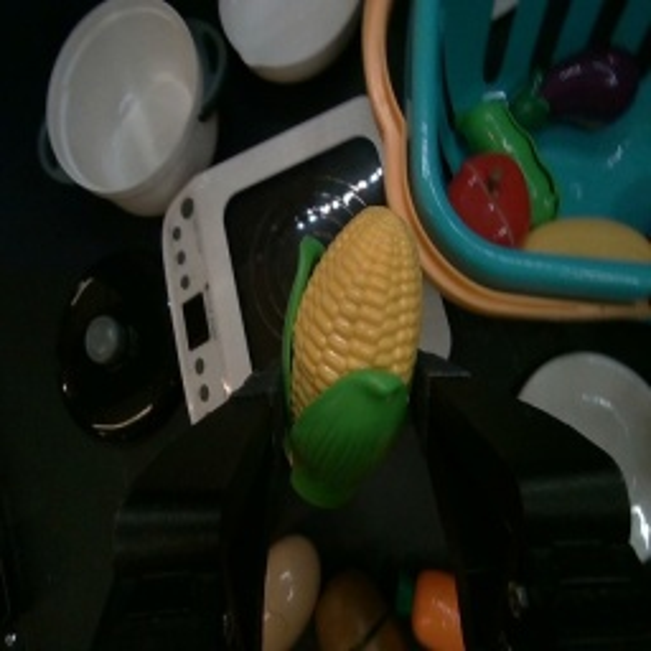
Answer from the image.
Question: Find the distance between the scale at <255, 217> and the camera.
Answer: 292 mm.

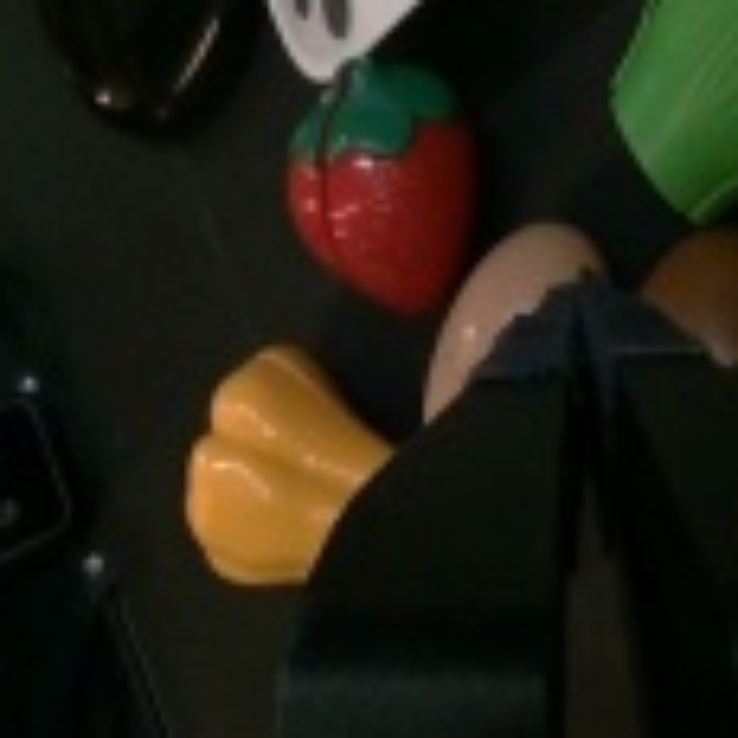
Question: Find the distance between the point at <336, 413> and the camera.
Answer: 286 mm.

